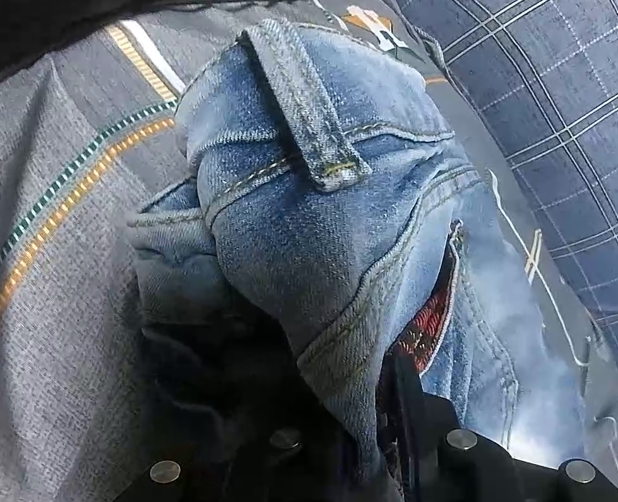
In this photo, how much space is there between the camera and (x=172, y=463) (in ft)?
0.23

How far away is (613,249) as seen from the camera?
0.41 m

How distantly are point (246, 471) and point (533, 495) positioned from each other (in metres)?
0.06

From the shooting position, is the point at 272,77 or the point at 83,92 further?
the point at 83,92

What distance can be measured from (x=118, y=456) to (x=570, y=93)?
1.665 feet

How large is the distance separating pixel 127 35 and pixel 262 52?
0.14 metres

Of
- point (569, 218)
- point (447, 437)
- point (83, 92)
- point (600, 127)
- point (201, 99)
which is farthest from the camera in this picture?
point (569, 218)

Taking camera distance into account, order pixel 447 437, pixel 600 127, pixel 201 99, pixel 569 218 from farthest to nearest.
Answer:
pixel 569 218, pixel 600 127, pixel 201 99, pixel 447 437

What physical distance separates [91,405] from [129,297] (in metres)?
0.04

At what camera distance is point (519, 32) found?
33.7 centimetres

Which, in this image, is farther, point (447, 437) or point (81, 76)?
point (81, 76)

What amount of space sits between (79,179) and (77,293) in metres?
0.05

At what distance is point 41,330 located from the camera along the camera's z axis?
0.394 ft

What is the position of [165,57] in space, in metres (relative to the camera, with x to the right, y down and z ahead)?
(-0.082, -0.105, 0.184)

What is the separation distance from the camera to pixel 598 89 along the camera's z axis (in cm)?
33.1

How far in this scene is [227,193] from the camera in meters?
0.09

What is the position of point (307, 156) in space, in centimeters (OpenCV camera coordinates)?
(-0.1, -2.1, 8.4)

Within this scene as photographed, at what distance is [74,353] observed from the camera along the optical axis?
0.410ft

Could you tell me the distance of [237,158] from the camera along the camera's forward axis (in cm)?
9.0

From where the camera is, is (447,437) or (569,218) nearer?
(447,437)

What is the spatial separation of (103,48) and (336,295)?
0.604 feet

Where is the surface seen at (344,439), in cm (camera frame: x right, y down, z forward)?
(0.7, 4.3, 8.1)

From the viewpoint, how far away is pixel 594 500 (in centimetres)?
4.6
